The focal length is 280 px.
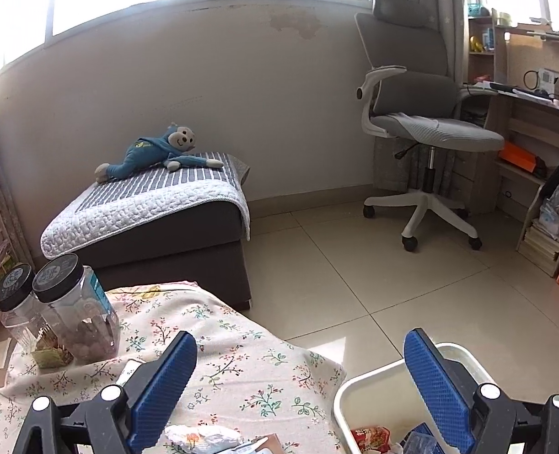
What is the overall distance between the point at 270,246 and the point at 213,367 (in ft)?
2.561

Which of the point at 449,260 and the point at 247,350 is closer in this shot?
the point at 247,350

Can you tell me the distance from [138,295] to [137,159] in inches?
20.75

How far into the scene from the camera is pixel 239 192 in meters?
0.730

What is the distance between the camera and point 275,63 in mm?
1074

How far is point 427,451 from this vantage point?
31.5cm

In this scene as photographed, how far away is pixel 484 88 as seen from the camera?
90.5 centimetres

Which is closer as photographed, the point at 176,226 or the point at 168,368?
the point at 168,368

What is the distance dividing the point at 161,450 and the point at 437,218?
54.87 inches

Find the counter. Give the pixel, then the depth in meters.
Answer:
[233,368], 0.344 meters

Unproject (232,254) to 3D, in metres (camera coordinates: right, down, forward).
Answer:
(-0.118, 0.068, 0.691)

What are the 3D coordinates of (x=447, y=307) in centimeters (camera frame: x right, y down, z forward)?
(51.1, 23.6, 72.7)

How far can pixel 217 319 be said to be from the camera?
455mm

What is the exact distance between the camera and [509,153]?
1054mm

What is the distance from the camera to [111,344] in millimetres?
363

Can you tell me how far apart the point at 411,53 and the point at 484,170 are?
693 mm

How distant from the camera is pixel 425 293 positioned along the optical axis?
79.8 centimetres
